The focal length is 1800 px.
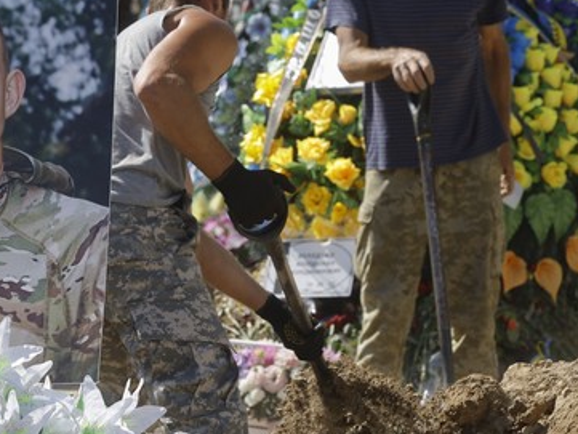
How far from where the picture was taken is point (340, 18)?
20.7 feet

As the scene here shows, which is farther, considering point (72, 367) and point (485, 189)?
point (485, 189)

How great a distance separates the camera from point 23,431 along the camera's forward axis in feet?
10.5

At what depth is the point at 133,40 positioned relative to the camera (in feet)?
15.7

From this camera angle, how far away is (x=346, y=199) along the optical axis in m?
7.36

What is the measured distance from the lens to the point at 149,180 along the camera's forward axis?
15.4 feet

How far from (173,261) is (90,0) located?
0.93 meters

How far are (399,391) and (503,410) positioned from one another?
41cm

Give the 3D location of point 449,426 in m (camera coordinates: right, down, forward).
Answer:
(0.44, 0.58, 5.04)

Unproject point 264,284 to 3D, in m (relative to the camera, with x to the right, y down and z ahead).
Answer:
(-0.10, 0.29, 7.71)

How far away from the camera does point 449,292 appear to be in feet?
21.4

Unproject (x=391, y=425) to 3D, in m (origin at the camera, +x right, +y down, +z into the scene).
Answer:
(0.29, 0.59, 5.21)

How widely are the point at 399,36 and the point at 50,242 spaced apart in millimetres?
2613

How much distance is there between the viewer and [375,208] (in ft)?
21.2

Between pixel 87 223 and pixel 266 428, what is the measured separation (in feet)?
10.6

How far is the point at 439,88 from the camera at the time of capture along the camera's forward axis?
6.38 meters

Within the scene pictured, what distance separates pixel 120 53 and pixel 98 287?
0.99m

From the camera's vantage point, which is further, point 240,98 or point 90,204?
point 240,98

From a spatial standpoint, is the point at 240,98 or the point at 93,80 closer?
the point at 93,80

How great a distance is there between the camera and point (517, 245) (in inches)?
296

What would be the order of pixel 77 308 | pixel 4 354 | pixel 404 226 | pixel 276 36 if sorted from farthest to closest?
pixel 276 36, pixel 404 226, pixel 77 308, pixel 4 354

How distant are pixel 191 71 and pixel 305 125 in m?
2.86

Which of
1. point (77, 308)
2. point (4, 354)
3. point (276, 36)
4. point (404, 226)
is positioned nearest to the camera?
point (4, 354)
